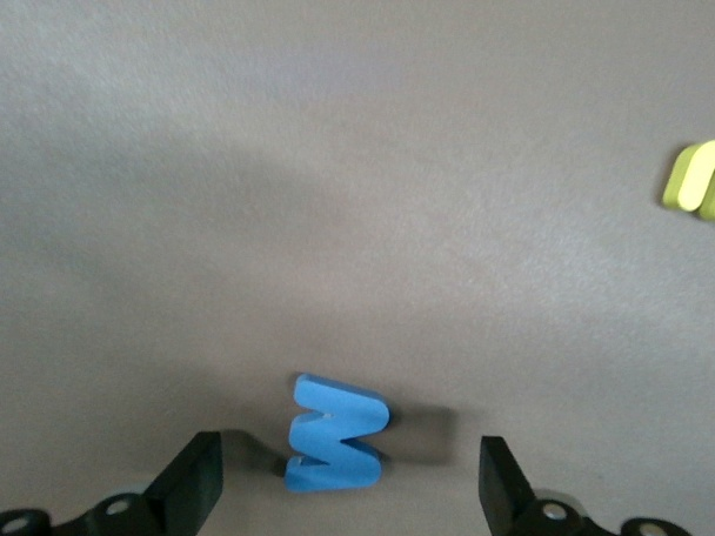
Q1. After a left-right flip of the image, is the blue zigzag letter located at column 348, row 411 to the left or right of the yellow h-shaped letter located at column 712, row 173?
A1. right

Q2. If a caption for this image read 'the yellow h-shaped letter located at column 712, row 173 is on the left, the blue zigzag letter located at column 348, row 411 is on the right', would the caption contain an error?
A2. yes

